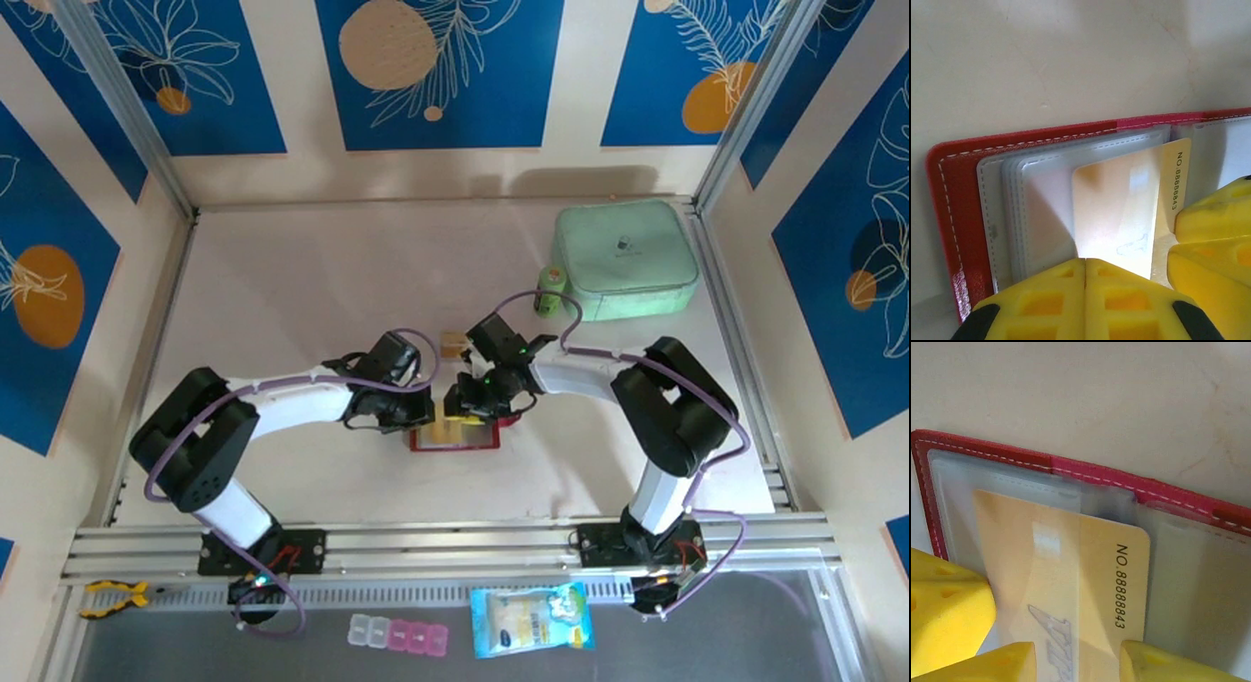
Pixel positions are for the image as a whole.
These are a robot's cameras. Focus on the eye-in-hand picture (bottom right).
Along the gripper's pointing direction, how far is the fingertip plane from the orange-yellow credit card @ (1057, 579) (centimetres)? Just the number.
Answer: 1.3
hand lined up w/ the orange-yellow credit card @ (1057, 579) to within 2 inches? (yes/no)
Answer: Yes.
